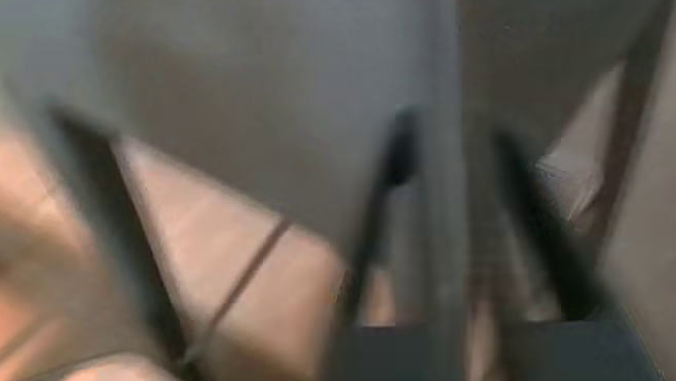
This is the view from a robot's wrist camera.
Hey, which is nearer the camera, the surface at 328,187 or the surface at 663,280? Reply in plain English. Answer: Between the surface at 663,280 and the surface at 328,187, the nearer to the camera turns out to be the surface at 328,187.
Hey, which is nearer the camera, the surface at 258,349 or the surface at 63,155? Reply in plain English. Answer: Between the surface at 63,155 and the surface at 258,349, the nearer to the camera turns out to be the surface at 63,155.
Hey, which is nearer the camera, the surface at 203,246 or the surface at 74,167? Reply in plain English. Answer: Between the surface at 74,167 and the surface at 203,246, the nearer to the camera turns out to be the surface at 74,167.
Estimate depth: the surface at 128,206. Reply in plain English. Answer: The depth of the surface at 128,206 is 0.612 m.
